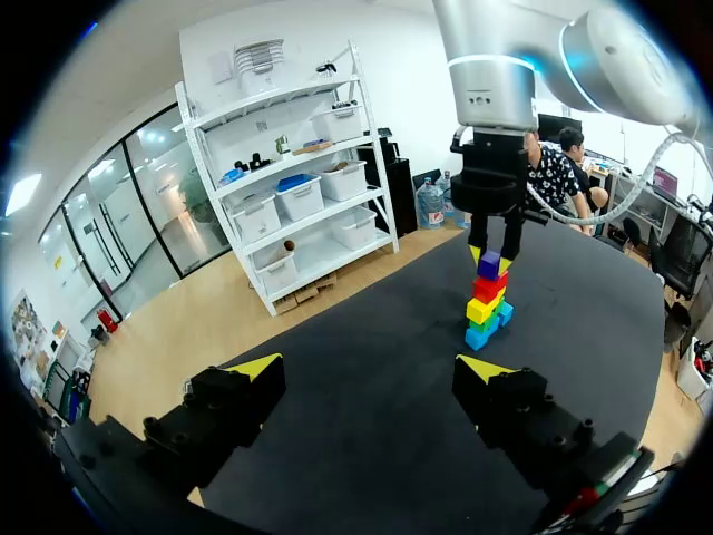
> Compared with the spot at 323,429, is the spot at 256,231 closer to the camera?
no
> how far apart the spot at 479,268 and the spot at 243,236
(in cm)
approx. 142.7 cm
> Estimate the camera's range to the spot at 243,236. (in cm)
approx. 134.6 cm
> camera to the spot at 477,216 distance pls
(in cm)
approx. 29.0 cm
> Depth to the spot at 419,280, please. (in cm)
approx. 52.5 cm
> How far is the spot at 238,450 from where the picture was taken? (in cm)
approx. 26.0 cm
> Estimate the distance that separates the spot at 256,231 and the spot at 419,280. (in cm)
approx. 115.9 cm
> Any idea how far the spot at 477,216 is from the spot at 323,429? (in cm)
approx. 38.1 cm
